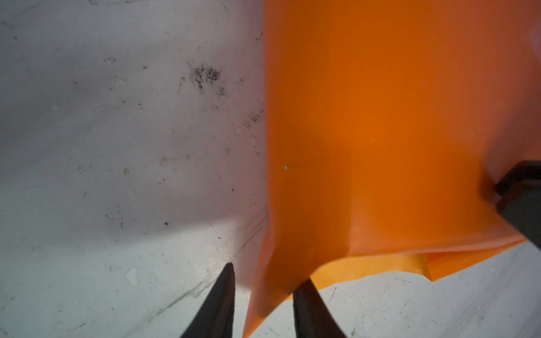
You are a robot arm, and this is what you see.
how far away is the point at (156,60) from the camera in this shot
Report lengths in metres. 0.11 metres or so.
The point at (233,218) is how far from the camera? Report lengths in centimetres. That's 13 centimetres.
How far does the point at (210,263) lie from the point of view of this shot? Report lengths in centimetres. Approximately 13 centimetres.
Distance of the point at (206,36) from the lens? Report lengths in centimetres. It's about 11 centimetres away.
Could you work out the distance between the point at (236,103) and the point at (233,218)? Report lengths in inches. My estimate is 3 inches.
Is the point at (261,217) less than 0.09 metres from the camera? no
